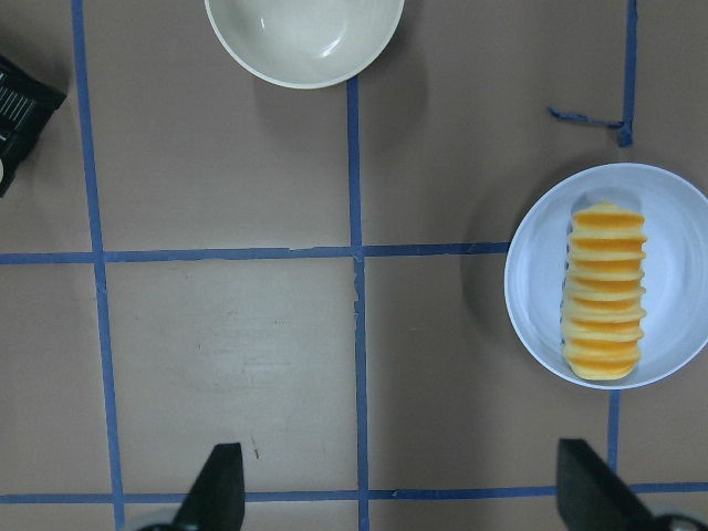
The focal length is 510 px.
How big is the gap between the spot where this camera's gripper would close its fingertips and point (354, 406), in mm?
339

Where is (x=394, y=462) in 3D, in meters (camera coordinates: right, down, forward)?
(0.036, 0.189, 0.497)

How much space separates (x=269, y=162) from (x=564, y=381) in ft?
1.12

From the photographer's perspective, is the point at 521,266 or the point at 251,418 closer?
the point at 521,266

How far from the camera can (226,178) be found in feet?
1.52

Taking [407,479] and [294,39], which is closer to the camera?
[294,39]

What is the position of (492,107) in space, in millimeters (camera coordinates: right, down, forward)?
(120, -141, 454)

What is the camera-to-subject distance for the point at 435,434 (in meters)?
0.49

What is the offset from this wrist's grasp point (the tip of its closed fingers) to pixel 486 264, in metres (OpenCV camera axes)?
(0.106, -0.060, 0.312)

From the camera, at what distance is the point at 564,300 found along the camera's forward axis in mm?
459

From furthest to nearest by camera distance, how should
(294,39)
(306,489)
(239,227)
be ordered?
(306,489) > (239,227) > (294,39)

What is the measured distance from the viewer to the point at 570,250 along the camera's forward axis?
0.45 meters

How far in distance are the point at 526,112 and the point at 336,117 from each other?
0.17m

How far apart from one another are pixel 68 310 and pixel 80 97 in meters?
0.20

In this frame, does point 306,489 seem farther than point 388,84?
Yes

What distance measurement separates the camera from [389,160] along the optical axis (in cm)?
46.1

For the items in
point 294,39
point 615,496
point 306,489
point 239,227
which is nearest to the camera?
point 615,496

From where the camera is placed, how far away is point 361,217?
46.8 cm

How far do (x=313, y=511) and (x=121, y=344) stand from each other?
24.7 centimetres

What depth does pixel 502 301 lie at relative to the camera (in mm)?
476

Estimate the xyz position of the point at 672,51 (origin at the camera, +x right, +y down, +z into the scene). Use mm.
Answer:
(276, -189, 447)

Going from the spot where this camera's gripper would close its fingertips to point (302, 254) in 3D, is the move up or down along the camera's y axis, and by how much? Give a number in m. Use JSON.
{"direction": "up", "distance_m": 0.069}

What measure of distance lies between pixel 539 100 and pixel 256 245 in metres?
0.28

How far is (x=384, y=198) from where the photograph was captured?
46.5 centimetres

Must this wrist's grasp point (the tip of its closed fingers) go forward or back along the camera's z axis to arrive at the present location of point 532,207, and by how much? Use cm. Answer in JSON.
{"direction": "forward", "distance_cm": 27.8}

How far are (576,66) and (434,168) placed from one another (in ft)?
0.50

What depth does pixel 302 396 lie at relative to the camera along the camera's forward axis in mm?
490
